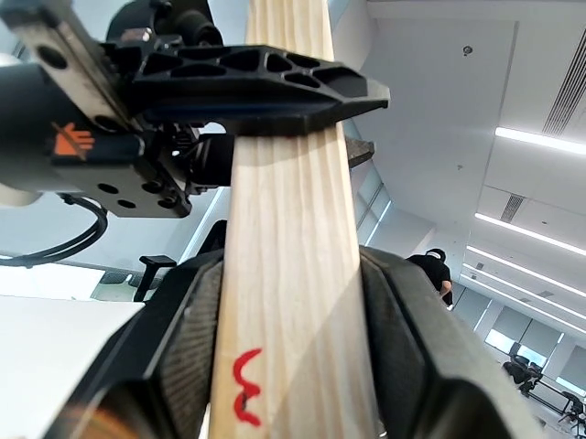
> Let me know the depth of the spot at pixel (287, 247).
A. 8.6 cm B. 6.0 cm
A
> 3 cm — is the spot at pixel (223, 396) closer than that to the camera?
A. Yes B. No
B
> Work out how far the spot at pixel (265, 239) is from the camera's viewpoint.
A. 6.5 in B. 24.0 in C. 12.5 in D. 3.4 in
D
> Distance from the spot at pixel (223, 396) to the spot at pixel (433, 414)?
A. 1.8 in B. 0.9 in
A
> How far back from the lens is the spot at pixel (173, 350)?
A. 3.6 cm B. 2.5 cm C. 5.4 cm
C
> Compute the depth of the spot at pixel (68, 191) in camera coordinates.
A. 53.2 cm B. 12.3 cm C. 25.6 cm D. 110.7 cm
B
